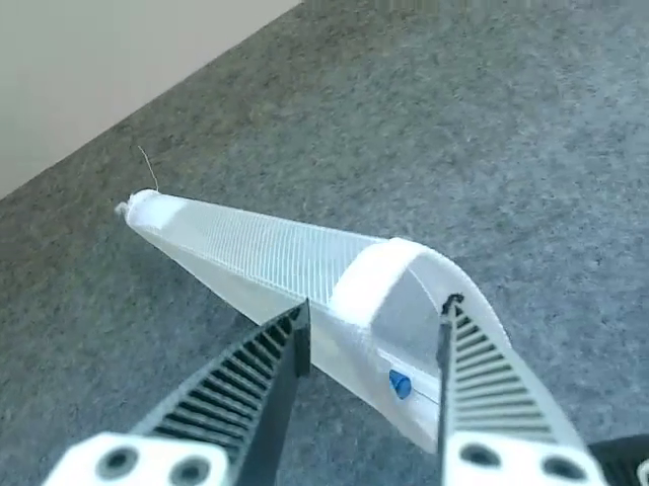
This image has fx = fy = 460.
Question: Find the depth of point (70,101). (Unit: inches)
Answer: 17.2 in

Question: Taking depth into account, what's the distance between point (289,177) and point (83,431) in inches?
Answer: 9.5 in

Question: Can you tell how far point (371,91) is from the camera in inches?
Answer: 15.2 in

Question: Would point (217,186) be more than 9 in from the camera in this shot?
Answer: Yes

